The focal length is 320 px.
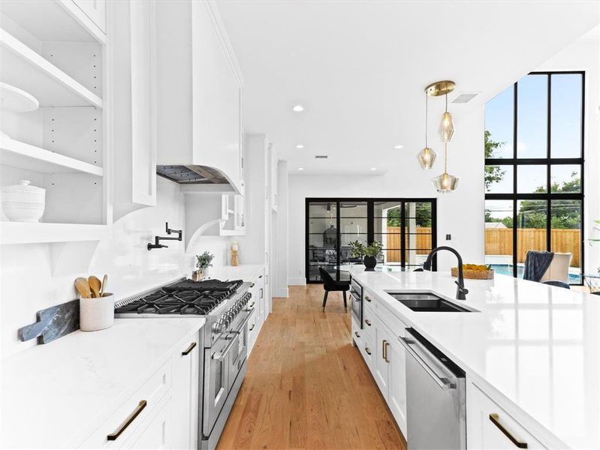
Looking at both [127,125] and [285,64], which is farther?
[285,64]

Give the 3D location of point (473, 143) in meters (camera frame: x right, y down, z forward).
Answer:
(4.02, -1.89, 7.39)

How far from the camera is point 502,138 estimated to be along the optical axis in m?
7.43

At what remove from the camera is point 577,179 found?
7199 mm

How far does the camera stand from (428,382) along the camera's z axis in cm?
136

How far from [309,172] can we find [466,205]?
376 centimetres

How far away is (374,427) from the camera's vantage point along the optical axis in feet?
6.83

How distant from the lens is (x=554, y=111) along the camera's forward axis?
23.7 feet

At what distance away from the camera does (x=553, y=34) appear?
88.8 inches

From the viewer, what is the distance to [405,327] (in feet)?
5.69

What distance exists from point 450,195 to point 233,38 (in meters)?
6.57

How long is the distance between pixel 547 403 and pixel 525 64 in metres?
2.90

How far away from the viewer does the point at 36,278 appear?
1248mm

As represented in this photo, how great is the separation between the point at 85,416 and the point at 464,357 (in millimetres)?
1143

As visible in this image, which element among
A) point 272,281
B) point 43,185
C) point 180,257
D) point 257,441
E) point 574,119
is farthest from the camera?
point 574,119

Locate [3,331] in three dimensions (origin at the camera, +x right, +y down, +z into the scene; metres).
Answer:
(-1.02, 0.37, 1.10)

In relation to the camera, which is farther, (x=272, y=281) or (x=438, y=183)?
(x=272, y=281)

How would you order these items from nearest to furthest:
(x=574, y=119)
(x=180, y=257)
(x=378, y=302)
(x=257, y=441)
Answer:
1. (x=257, y=441)
2. (x=378, y=302)
3. (x=180, y=257)
4. (x=574, y=119)

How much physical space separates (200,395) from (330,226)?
21.1 ft

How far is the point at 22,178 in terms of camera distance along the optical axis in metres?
1.19

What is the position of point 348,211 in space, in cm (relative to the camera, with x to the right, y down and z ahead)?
(119, -34, 788)

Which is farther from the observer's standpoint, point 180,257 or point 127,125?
point 180,257

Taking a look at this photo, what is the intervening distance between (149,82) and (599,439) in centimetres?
196
